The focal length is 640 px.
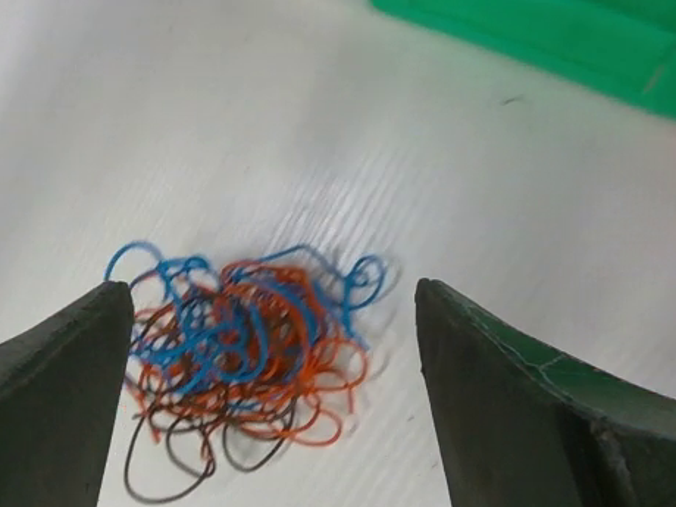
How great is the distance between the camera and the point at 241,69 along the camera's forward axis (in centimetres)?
29.4

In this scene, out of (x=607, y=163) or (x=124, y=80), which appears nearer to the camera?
(x=607, y=163)

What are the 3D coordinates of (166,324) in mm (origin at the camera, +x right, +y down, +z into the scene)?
(-79, 32, 287)

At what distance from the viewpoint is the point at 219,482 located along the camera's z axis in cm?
29.7

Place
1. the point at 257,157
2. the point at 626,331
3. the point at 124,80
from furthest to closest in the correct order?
1. the point at 124,80
2. the point at 257,157
3. the point at 626,331

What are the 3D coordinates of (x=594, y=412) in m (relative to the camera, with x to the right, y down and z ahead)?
(0.029, 0.018, 0.076)

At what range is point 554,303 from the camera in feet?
0.843

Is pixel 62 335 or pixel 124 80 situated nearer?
pixel 62 335

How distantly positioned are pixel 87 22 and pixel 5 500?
300mm

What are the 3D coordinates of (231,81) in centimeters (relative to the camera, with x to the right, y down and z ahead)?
(-5.1, -8.2, 29.5)

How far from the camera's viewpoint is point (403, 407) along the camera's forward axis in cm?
27.3

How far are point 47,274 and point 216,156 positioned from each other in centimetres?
11.6

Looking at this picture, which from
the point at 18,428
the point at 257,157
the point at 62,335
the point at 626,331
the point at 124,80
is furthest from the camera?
the point at 124,80

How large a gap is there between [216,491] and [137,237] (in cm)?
12.7

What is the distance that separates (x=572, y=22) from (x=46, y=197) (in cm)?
26.3

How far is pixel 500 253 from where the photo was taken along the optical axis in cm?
26.3

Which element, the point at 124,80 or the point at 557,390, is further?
the point at 124,80

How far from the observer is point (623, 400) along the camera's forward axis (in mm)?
83

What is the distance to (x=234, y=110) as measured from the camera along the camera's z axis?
0.295 meters

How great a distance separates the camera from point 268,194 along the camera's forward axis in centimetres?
29.0

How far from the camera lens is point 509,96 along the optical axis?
262 mm

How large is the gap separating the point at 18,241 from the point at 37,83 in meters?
0.088

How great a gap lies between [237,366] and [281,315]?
0.029 m
